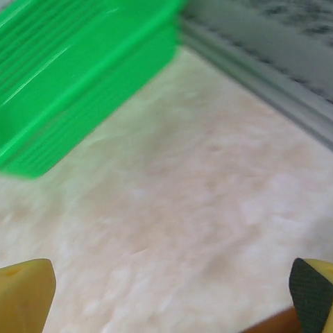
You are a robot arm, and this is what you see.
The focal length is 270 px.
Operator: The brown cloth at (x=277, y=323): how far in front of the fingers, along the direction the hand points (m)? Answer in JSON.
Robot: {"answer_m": 0.084}
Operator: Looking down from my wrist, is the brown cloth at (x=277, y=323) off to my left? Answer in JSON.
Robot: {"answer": false}
